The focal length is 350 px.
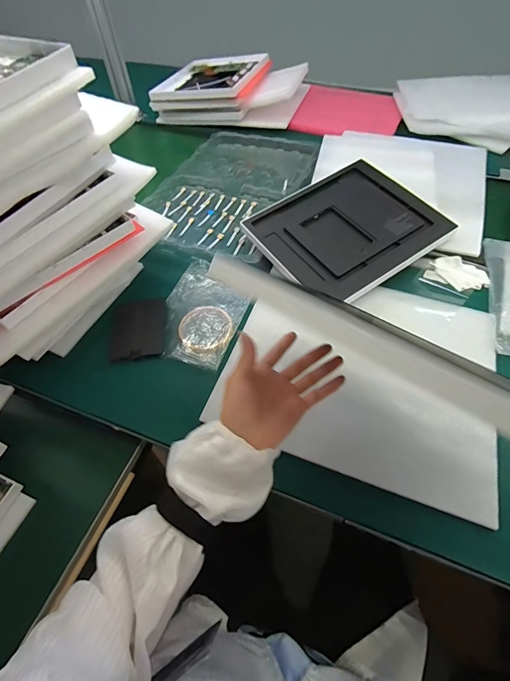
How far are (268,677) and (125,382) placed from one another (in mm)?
402

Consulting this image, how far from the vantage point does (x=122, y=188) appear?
501mm

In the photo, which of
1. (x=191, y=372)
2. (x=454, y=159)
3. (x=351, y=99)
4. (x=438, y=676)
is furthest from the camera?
(x=351, y=99)

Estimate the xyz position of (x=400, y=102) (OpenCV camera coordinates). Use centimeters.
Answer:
(41.1, -67.0, 98.9)

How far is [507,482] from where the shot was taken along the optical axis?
41.9 centimetres

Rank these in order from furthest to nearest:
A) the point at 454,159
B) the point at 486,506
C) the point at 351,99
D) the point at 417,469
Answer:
the point at 351,99 > the point at 454,159 > the point at 417,469 > the point at 486,506

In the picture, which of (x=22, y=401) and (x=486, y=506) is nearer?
(x=486, y=506)

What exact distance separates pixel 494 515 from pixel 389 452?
0.13 m

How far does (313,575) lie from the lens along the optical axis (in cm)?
63.0

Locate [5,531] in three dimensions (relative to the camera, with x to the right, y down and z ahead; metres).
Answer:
(-0.320, 0.244, 0.448)

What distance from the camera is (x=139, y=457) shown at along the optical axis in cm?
52.7

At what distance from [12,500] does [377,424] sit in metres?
0.50

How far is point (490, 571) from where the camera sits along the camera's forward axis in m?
0.38

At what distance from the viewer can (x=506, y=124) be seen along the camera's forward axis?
2.848 ft

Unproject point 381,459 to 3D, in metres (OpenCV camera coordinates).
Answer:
(0.173, 0.161, 0.477)

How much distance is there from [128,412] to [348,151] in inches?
28.28

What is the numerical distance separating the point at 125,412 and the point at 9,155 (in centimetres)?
35.9

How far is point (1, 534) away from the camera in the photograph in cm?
44.5

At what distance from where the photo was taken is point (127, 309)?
1.995 ft

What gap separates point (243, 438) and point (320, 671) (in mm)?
288

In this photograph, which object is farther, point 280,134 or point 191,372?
point 280,134

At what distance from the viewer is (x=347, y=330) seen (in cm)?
55.5
